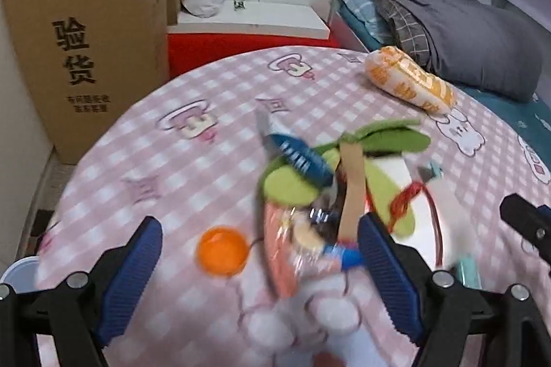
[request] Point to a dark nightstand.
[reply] not in this picture
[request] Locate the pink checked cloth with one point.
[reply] x=184, y=184
